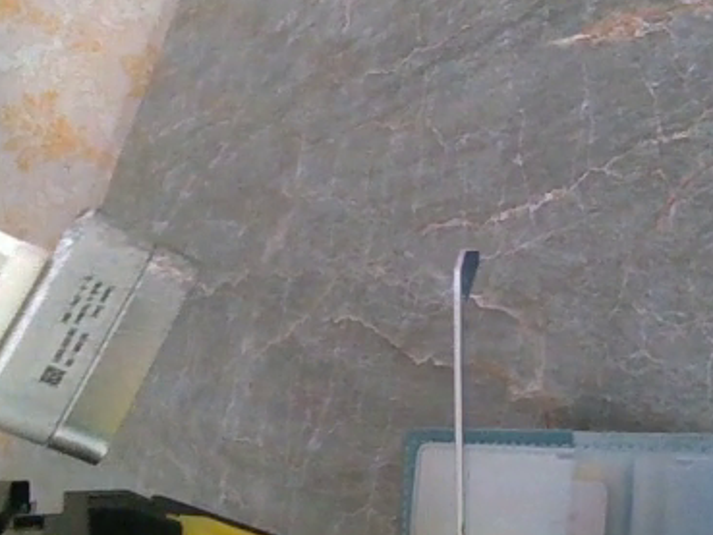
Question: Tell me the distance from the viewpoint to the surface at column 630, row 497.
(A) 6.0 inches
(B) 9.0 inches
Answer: (A) 6.0 inches

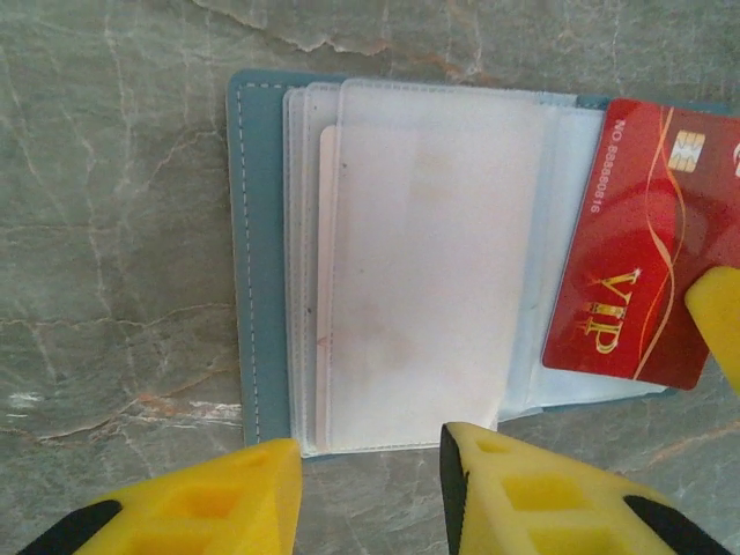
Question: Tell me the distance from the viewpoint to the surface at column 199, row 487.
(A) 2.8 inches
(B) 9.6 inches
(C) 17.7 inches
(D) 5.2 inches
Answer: (A) 2.8 inches

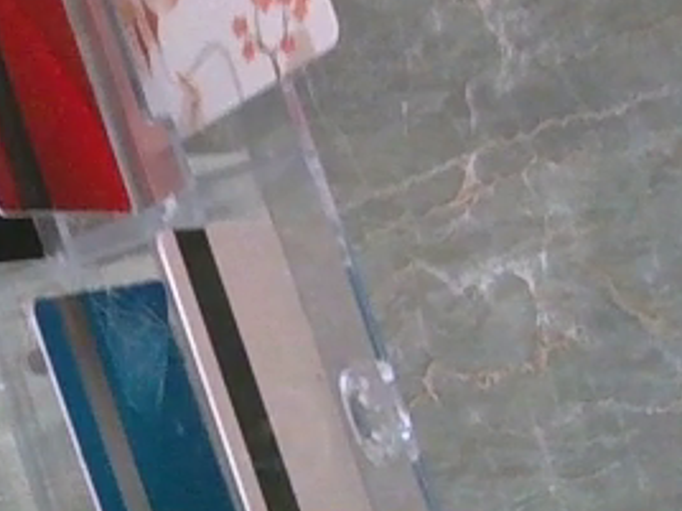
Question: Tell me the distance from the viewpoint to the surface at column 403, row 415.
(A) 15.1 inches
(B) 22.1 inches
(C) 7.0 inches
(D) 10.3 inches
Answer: (D) 10.3 inches

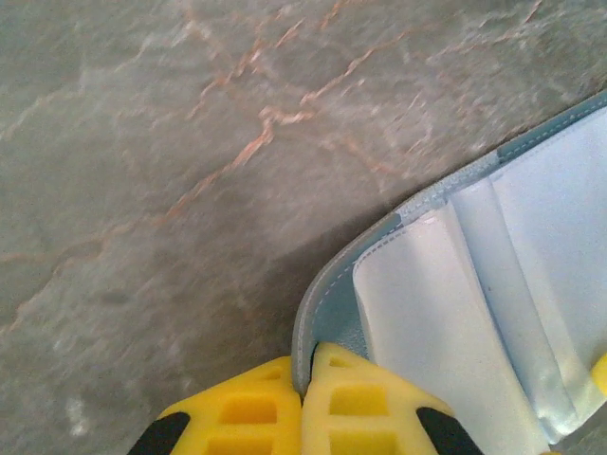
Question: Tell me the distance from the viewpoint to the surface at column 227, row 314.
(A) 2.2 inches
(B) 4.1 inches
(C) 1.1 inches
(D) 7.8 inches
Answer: (B) 4.1 inches

